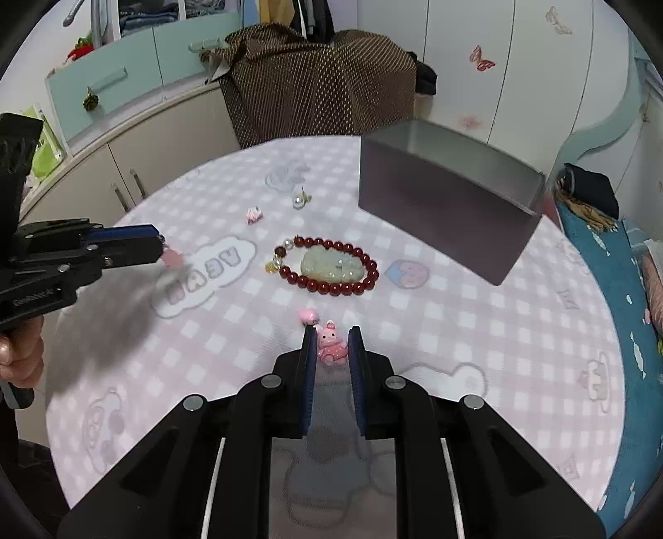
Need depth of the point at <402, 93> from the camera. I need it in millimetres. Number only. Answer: 704
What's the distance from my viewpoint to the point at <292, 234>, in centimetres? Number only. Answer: 20.5
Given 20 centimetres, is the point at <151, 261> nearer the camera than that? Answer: yes
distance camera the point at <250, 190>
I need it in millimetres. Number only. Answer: 251
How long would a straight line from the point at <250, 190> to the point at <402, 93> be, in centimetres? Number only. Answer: 76.8
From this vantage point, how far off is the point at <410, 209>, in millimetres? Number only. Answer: 185
